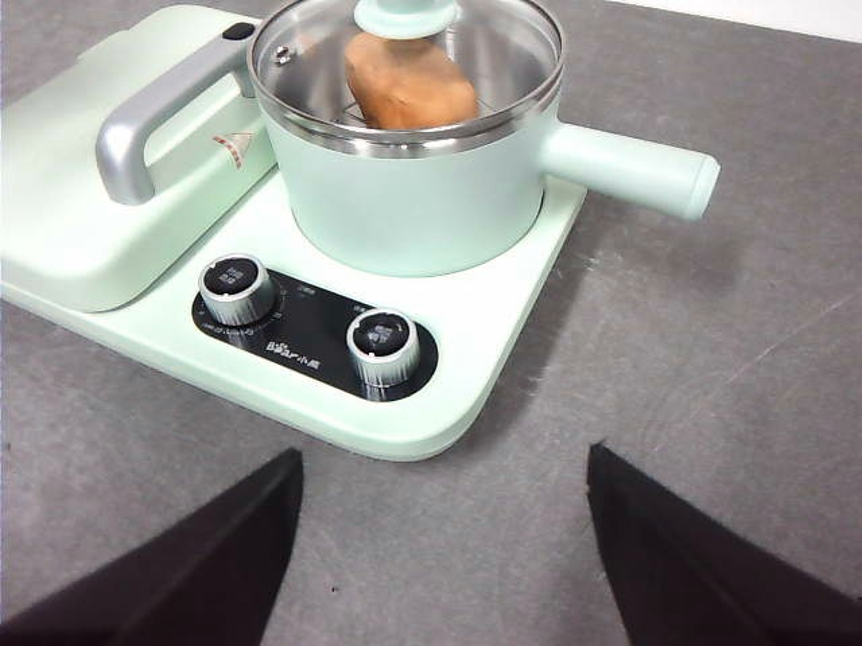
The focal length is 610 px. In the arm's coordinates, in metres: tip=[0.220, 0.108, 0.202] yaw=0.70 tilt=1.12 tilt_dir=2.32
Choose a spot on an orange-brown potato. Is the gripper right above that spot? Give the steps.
Orange-brown potato: at (408, 84)
Spot straight below the gripper: below the picture
Offset right in the picture ≈ -0.022 m
Offset up in the picture ≈ 0.233 m
Picture right, in the arm's axes = (cos(yaw), sin(yaw)) = (cos(0.70), sin(0.70)) = (0.765, 0.644)
Picture up, in the arm's axes = (-sin(yaw), cos(yaw)) = (-0.644, 0.765)
Move = offset right × picture right + offset up × picture up = -0.022 × (0.765, 0.644) + 0.233 × (-0.644, 0.765) = (-0.167, 0.164) m
Target = tip + move = (0.220, 0.108) + (-0.167, 0.164) = (0.053, 0.272) m
Length of the move = √((-0.167)² + 0.164²) = 0.234 m
Lined up (within 0.02 m)? 0.234 ≥ 0.02, so no
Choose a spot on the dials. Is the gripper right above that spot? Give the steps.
Dials: at (384, 339)
Spot straight below the gripper: below the picture
Offset right in the picture ≈ -0.036 m
Offset up in the picture ≈ 0.123 m
Picture right, in the arm's axes = (cos(yaw), sin(yaw)) = (cos(0.70), sin(0.70)) = (0.765, 0.644)
Picture up, in the arm's axes = (-sin(yaw), cos(yaw)) = (-0.644, 0.765)
Move = offset right × picture right + offset up × picture up = -0.036 × (0.765, 0.644) + 0.123 × (-0.644, 0.765) = (-0.107, 0.071) m
Target = tip + move = (0.220, 0.108) + (-0.107, 0.071) = (0.113, 0.179) m
Length of the move = √((-0.107)² + 0.071²) = 0.128 m
Lined up (within 0.02 m)? 0.128 ≥ 0.02, so no
